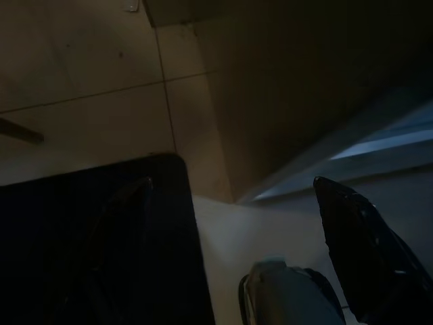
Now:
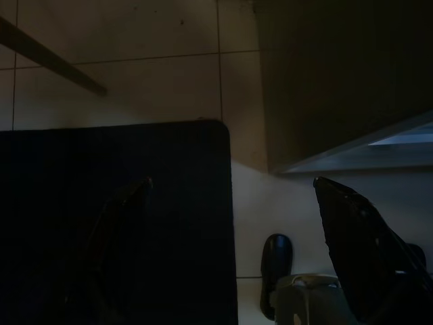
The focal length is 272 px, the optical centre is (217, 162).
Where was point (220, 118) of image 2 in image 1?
[174, 151]
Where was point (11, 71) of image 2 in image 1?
out of view
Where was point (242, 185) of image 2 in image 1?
[208, 221]
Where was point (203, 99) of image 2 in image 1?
[153, 132]
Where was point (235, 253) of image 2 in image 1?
[210, 302]
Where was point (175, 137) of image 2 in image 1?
[126, 178]
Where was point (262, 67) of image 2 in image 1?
[211, 89]
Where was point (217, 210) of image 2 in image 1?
[183, 255]
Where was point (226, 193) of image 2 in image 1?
[191, 233]
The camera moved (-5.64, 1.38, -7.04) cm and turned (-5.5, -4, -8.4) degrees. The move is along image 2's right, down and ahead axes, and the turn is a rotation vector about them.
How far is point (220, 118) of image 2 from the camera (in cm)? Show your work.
In image 1: (174, 151)
Lens distortion: small
Corrected for the turn = (174, 151) rotated by (5.5, 4, 8.4) degrees = (197, 120)
Shift in x = 197 - 220 = -23 px
Pixels from centre = 197 - 217 = -20 px
Depth = (focal length * move right - pixels from centre * move ahead) / shift = (272 * (-5.64) - (-20) * (-7.04)) / (-23) = (-1534.08 - 140.8) / (-23) = -1674.88 / (-23) = 72.8 cm
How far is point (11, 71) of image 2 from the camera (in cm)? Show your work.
In image 1: out of view, so can't triangulate
Depth ~ 78.2 cm
